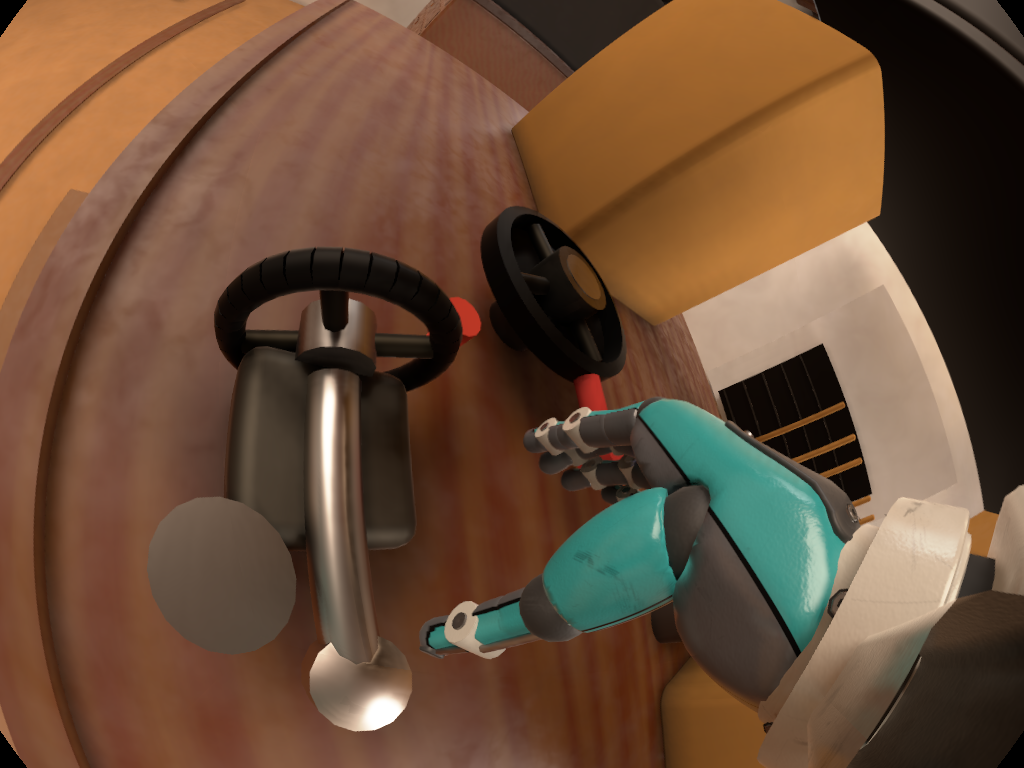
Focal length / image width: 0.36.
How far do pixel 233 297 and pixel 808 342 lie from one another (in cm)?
301.7

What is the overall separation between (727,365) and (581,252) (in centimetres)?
268.6

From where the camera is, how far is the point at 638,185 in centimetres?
42.4

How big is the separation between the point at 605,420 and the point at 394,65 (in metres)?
0.702

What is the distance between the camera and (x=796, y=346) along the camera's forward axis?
7.097 feet

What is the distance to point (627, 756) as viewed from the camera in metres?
0.241

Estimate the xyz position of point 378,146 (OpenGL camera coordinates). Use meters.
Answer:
(-0.150, 0.266, -0.341)

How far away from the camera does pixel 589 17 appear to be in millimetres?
1453

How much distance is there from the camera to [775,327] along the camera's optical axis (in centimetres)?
243.5

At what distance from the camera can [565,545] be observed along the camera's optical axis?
0.061m

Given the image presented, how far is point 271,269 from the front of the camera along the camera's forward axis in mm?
108

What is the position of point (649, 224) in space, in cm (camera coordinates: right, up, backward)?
(19.7, 22.8, -47.5)

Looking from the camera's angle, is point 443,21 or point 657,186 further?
point 443,21

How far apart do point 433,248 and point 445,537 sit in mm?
260

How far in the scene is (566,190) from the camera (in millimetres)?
518

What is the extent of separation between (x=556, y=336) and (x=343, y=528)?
0.198m

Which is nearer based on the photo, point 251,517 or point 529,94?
point 251,517

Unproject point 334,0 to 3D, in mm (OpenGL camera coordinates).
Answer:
(-352, 761, -392)

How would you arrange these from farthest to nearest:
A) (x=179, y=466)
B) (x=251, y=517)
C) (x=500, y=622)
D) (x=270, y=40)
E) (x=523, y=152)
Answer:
1. (x=523, y=152)
2. (x=270, y=40)
3. (x=179, y=466)
4. (x=251, y=517)
5. (x=500, y=622)

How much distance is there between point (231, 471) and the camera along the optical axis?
11.4 cm

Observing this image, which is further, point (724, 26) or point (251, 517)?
point (724, 26)

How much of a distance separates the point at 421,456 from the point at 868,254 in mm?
3462

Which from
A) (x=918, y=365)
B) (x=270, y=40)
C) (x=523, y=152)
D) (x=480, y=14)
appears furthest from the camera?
(x=918, y=365)
